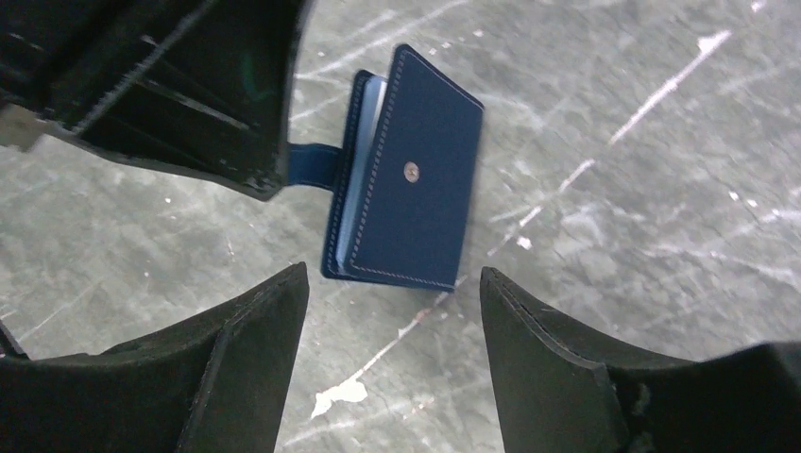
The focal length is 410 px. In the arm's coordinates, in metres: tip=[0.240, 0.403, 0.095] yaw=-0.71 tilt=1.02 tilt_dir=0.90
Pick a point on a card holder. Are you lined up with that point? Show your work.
Card holder: at (399, 212)
Spot straight below the gripper: (400, 277)
Offset right in the picture ≈ -0.001 m
Offset up in the picture ≈ 0.029 m
Picture right, in the arm's axes = (cos(yaw), sin(yaw)) = (cos(-0.71), sin(-0.71)) = (0.758, -0.652)
Picture up, in the arm's axes = (-sin(yaw), cos(yaw)) = (0.652, 0.758)
Move = offset right × picture right + offset up × picture up = -0.001 × (0.758, -0.652) + 0.029 × (0.652, 0.758) = (0.018, 0.023) m
Target = tip + move = (0.240, 0.403) + (0.018, 0.023) = (0.258, 0.426) m
Distance to move = √(0.018² + 0.023²) = 0.029 m
Lined up (within 0.02 m)? 0.029 ≥ 0.02, so no
